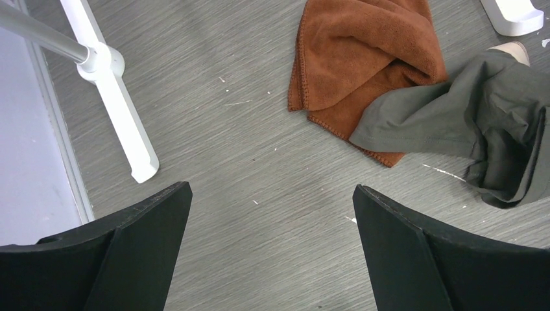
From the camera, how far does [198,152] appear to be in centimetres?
36.9

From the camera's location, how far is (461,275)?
0.06 metres

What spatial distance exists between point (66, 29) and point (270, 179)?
1.319 ft

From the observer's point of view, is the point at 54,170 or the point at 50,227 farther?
the point at 54,170

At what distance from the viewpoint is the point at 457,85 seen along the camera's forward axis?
0.25 meters

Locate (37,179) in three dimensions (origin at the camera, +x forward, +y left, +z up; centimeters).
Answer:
(41.0, 35.1, -3.2)

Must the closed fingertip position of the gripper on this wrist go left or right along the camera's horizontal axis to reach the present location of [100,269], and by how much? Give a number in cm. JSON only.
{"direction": "left", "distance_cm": 4.3}

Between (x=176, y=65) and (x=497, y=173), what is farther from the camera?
(x=176, y=65)

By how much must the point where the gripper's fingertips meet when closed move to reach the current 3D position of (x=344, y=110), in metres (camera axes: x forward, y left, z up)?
(0.170, -0.081, 0.071)

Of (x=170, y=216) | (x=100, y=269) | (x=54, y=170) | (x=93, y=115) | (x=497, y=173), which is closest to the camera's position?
(x=100, y=269)

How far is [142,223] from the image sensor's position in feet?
0.31

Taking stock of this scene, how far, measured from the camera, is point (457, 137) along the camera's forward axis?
296mm

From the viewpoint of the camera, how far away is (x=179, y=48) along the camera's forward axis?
15.34 inches

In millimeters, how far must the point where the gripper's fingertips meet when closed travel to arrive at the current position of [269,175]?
198

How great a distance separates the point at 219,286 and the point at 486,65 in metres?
0.36

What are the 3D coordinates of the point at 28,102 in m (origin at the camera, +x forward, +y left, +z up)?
(0.449, 0.398, 0.089)

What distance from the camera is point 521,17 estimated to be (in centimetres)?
28.7

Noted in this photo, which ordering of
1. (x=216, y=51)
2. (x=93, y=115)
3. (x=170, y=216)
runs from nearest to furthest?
1. (x=170, y=216)
2. (x=216, y=51)
3. (x=93, y=115)

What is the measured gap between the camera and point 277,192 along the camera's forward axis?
343mm

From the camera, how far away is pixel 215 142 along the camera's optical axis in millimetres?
365

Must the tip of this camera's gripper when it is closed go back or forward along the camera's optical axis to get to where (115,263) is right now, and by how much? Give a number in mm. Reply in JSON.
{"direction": "back", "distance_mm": 69}

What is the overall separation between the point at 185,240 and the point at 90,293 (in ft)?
1.01

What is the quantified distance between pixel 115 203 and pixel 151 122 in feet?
0.41

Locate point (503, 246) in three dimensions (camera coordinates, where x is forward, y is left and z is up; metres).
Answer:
(0.066, -0.055, -0.021)

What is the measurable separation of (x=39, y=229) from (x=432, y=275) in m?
0.48

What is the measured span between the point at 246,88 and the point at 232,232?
18.4cm

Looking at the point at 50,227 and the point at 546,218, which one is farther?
the point at 50,227
